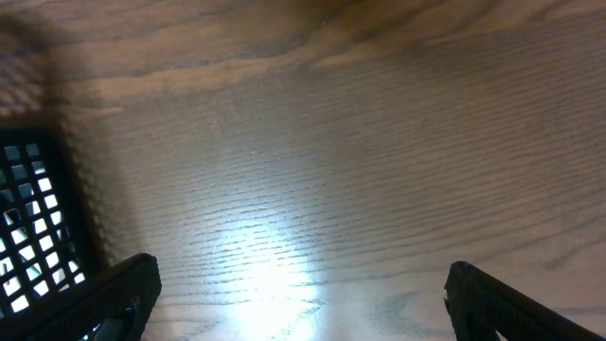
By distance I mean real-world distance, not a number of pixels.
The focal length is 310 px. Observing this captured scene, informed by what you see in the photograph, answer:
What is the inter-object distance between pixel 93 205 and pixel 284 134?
0.159 metres

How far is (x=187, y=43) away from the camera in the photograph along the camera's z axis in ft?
0.687

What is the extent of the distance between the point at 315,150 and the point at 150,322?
0.202 meters

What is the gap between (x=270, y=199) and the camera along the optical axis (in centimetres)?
23.0

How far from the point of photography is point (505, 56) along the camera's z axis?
0.661 ft

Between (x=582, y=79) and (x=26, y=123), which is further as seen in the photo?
(x=26, y=123)

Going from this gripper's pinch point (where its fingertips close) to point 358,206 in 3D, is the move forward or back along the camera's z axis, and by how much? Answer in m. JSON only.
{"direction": "forward", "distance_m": 0.133}

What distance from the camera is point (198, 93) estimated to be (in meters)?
0.216

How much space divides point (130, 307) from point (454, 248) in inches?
8.72

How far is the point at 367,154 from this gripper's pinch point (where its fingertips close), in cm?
14.1

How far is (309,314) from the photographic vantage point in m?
0.248

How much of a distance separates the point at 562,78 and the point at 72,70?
0.338 m

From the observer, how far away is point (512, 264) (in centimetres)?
23.1

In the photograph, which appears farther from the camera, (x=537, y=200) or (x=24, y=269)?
(x=537, y=200)

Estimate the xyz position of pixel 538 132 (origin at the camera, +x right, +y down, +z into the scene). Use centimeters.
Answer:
(16.5, -2.6, 21.0)

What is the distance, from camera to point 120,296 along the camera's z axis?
0.079 metres

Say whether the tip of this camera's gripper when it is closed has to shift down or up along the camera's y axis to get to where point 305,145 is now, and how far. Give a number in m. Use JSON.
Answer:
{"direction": "up", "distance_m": 0.052}

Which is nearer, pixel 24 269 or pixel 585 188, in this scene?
pixel 24 269

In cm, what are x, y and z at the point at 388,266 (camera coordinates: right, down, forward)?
(6.8, 7.5, 23.6)

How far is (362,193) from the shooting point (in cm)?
22.5

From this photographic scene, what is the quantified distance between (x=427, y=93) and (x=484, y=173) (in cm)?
7.2

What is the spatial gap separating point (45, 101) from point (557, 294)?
16.16 inches

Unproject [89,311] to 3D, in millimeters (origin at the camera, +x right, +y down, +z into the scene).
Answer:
(-47, 32, 68)

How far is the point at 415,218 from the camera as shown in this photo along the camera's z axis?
0.746 feet

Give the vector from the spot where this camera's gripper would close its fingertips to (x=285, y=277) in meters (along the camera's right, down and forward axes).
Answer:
(-0.011, 0.050, 0.148)
